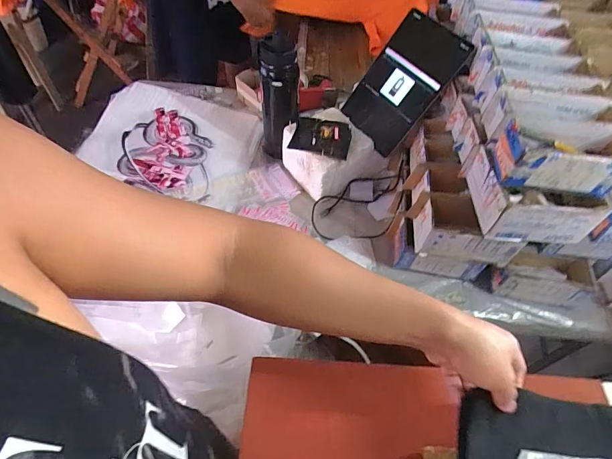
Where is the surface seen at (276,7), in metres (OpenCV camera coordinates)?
(-0.106, -0.792, 1.389)

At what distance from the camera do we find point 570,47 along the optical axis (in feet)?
2.23

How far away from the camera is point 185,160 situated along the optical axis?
2.903 feet

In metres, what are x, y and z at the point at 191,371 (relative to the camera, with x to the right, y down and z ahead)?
(-0.198, 0.245, 0.673)

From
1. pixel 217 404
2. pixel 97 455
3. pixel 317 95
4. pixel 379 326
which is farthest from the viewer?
pixel 317 95

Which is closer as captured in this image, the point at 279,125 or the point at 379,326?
the point at 379,326

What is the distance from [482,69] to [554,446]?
57.1 centimetres

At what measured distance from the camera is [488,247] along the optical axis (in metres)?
0.63

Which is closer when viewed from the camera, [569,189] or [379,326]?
[379,326]

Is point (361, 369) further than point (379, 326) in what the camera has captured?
Yes

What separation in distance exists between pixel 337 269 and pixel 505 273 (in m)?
0.46

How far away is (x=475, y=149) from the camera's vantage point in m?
0.63

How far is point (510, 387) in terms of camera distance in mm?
370

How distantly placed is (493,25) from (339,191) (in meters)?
0.42

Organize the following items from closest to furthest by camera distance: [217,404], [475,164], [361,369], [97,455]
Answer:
[97,455] < [361,369] < [475,164] < [217,404]

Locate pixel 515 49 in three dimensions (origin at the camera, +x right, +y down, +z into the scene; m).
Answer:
(0.361, -0.310, 0.670)

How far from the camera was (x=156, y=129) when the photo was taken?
0.93m

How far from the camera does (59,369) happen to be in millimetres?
187

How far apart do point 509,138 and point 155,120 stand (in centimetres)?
77.3

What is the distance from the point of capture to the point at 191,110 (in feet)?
3.29

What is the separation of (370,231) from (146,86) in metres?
0.69

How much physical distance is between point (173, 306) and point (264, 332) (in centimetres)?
19.6

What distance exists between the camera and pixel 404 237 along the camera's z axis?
71.9 centimetres
